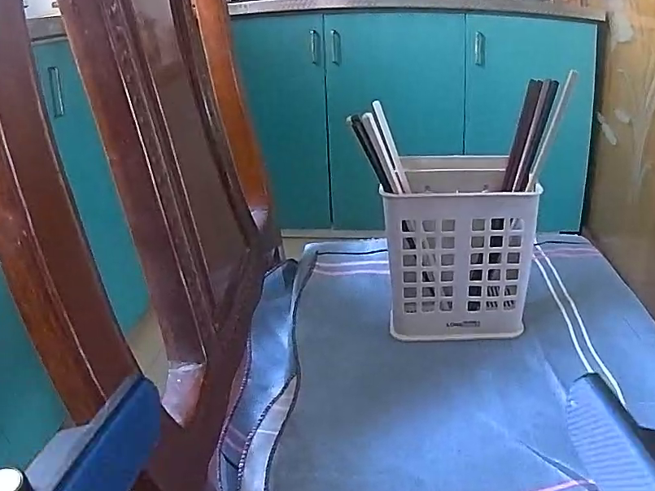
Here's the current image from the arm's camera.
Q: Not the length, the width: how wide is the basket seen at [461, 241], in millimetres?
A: 136
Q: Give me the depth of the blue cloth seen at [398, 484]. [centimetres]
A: 33.1
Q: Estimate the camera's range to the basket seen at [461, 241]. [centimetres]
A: 44.8
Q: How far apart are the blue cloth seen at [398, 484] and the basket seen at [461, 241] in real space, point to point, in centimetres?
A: 22.0
